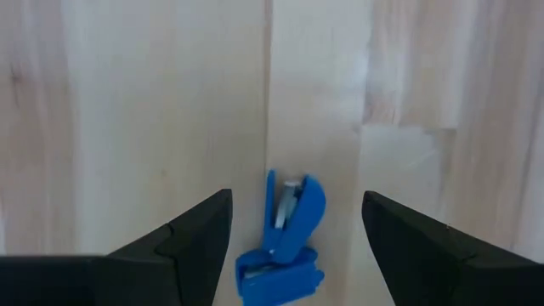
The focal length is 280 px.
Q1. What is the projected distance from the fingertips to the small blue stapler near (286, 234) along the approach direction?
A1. Roughly 5 mm

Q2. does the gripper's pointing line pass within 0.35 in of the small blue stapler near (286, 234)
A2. No

